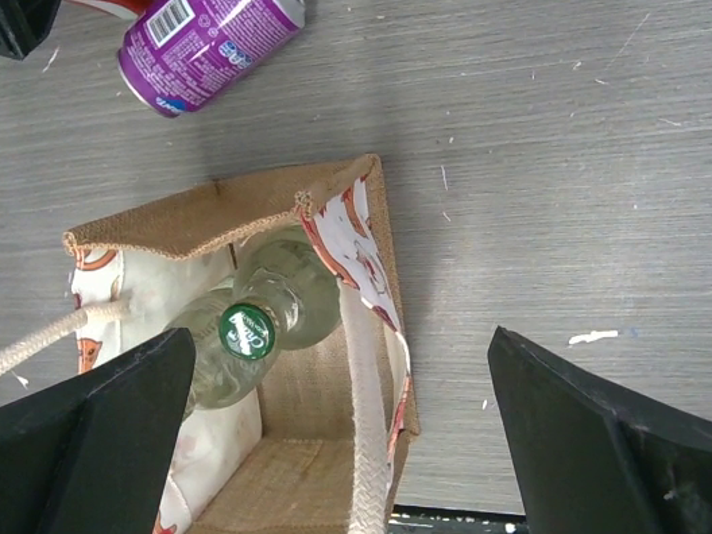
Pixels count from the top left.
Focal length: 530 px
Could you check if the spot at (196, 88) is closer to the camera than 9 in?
No.
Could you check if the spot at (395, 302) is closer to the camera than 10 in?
No.
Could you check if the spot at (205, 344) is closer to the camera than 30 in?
Yes.
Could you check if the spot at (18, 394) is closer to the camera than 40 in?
Yes.
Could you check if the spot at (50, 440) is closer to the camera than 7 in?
Yes.
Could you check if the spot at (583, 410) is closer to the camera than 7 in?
Yes.
